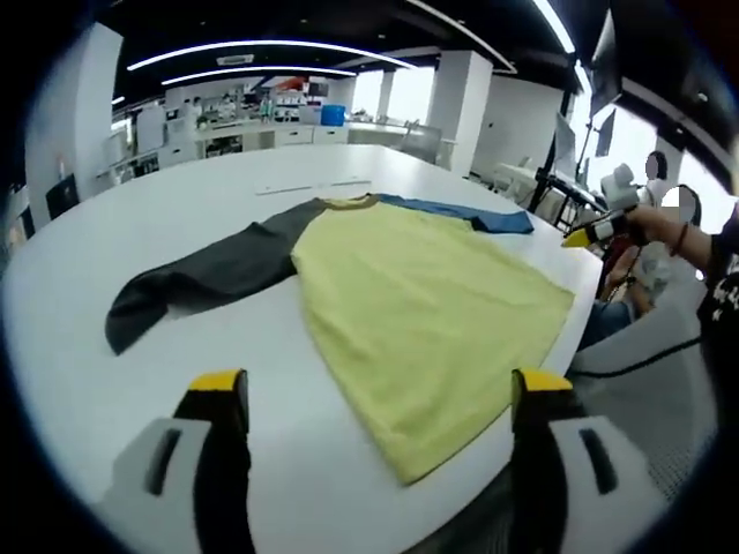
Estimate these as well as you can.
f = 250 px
**The white desk @ (173, 208) and the spot at (403, 293): distance?**
Looks like 1.7 ft.

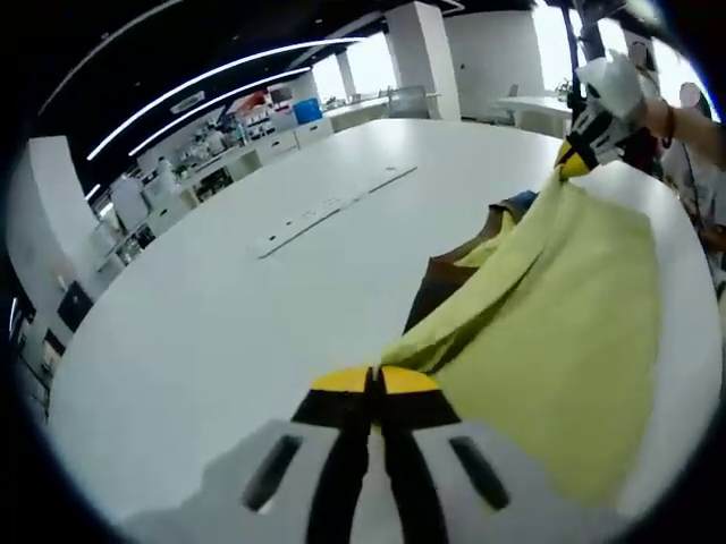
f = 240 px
**The pale yellow garment @ (545, 317) and the long grey strip @ (329, 211): distance?**
Looks like 0.9 ft.

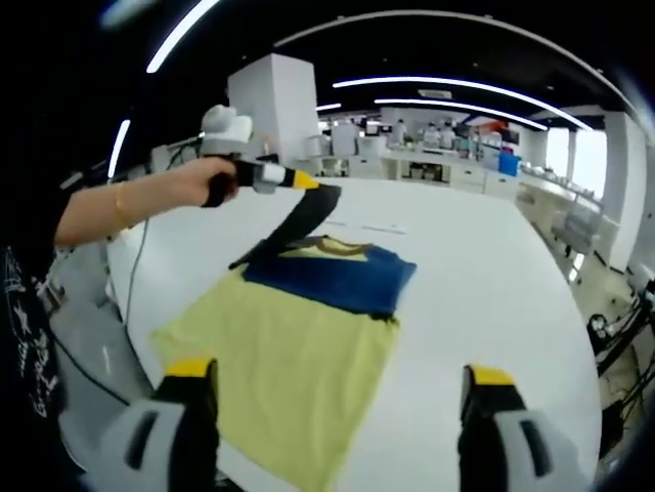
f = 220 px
**The spot at (441, 105) and the T-shirt @ (276, 354): distance?**
Looks like 20.8 ft.

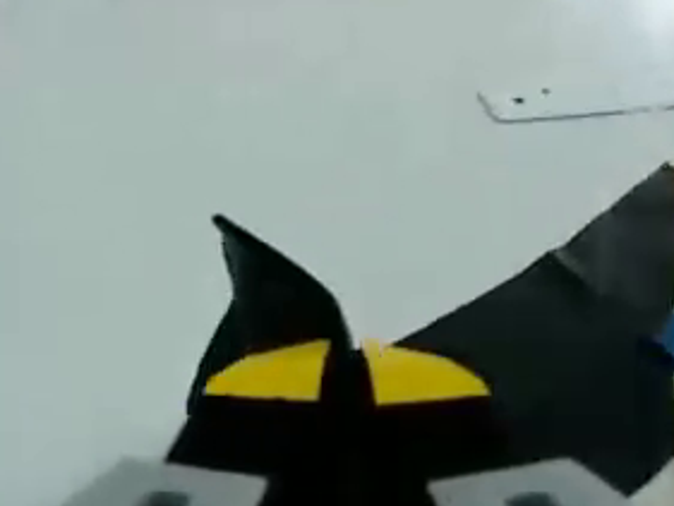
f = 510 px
**The spot at (339, 255) and the dark sleeve @ (552, 339): distance?**
Looks like 0.4 ft.

